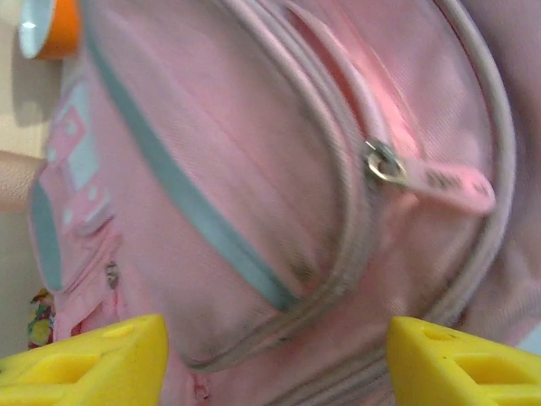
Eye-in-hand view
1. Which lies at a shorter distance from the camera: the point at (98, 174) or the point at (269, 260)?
the point at (269, 260)
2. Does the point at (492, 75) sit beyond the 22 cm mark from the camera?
no
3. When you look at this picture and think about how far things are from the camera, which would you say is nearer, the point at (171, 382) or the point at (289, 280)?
the point at (289, 280)
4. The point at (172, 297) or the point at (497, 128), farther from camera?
the point at (172, 297)
